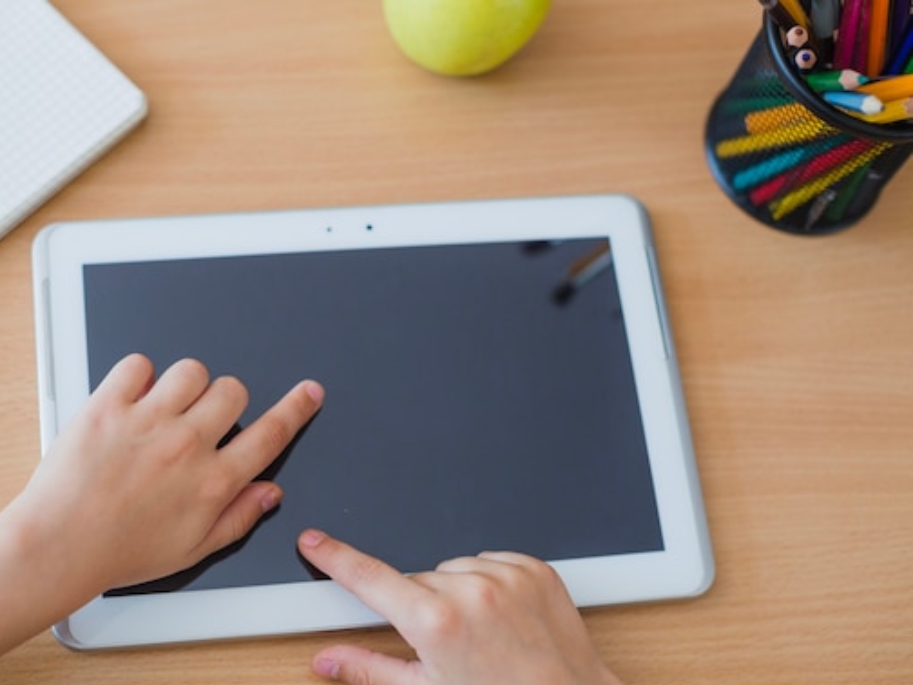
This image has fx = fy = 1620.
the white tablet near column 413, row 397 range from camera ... 25.0 inches
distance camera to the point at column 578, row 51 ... 27.4 inches
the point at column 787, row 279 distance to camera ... 26.6 inches
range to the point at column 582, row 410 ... 25.2 inches
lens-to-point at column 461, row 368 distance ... 25.2 inches
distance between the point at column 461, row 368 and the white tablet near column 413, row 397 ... 0.9 inches
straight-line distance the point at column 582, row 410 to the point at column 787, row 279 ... 4.4 inches
